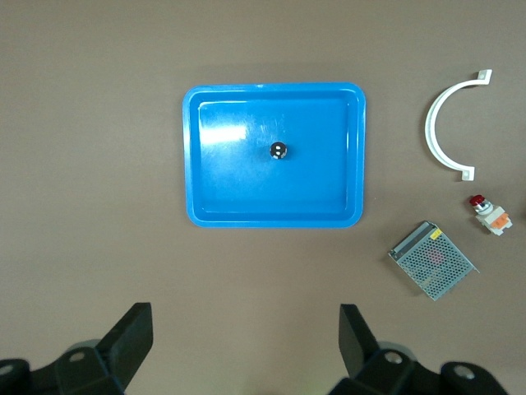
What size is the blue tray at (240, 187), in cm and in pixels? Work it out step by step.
True span ≈ 33.3 cm
Edges: (185, 155), (363, 155)
Span in the image = 363 - 185 = 178 px
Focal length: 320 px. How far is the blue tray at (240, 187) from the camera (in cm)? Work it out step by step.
Depth = focal length · true span / span in the image = 320 · 33.3 / 178 = 59.9 cm
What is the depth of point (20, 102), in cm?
62.7
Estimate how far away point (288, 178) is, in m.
0.623
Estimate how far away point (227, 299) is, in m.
0.666
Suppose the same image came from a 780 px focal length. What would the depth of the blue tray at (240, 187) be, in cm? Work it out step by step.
Depth = focal length · true span / span in the image = 780 · 33.3 / 178 = 145.9 cm
